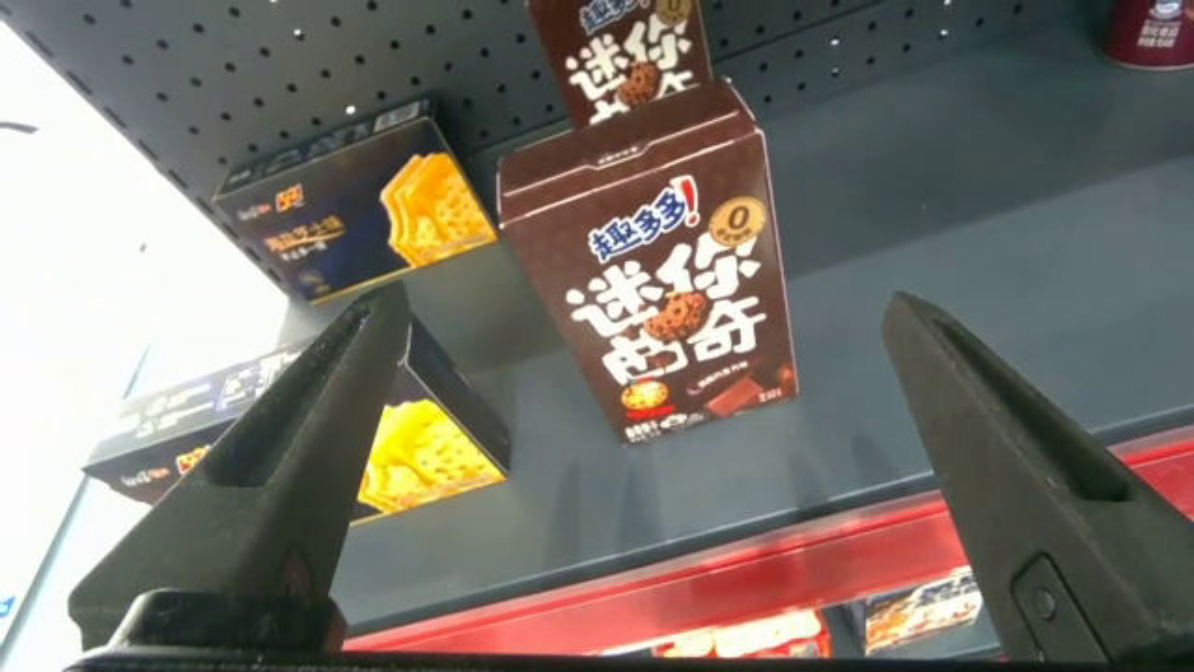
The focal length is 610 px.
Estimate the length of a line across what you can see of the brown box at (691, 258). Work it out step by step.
Actual size: about 8.7 cm
Edges: (548, 307), (774, 231)
Size in the image = sqrt((774 - 548)^2 + (307 - 231)^2) = 238 px
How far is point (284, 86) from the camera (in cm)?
39.6
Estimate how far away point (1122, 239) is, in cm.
30.8
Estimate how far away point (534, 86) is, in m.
0.418
